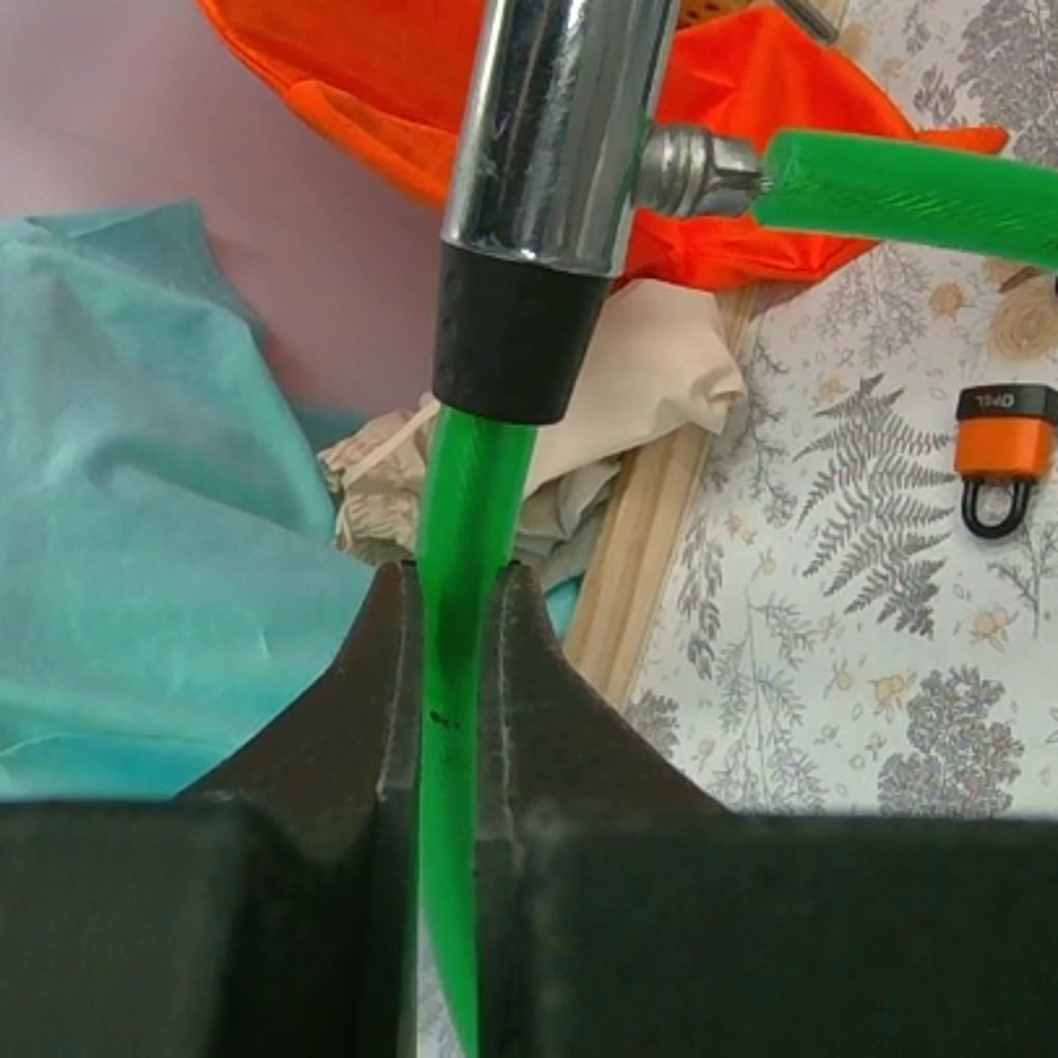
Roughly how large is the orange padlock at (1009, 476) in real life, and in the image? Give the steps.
True size ≈ 6.8 cm
Endpoints: (1009, 386), (1009, 532)
Size in pixels = 532 - 386 = 146 px
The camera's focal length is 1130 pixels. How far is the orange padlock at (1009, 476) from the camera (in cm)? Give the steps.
Distance = focal length * true size / size in pixels = 1130 * 6.8 / 146 = 52.6 cm
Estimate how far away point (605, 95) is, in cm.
12.1
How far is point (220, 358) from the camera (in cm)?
77.4
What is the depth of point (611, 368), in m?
0.663
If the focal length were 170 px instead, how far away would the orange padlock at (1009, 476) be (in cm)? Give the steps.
Distance = focal length * true size / size in pixels = 170 * 6.8 / 146 = 7.9 cm
